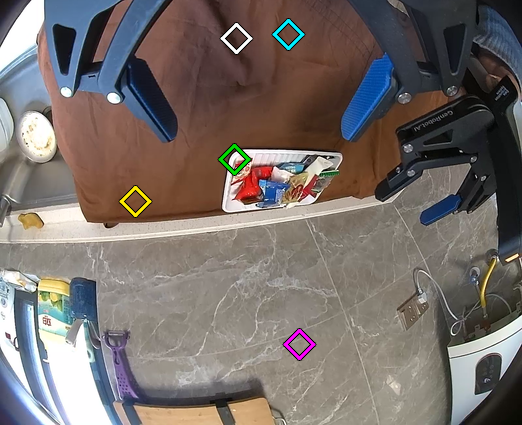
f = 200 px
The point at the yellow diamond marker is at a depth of 0.405 m.
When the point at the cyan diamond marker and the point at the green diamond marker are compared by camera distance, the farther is the point at the green diamond marker.
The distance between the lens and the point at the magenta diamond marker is 0.362 m.
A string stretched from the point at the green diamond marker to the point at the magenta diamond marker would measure 0.423 m.
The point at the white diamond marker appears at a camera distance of 0.212 m.
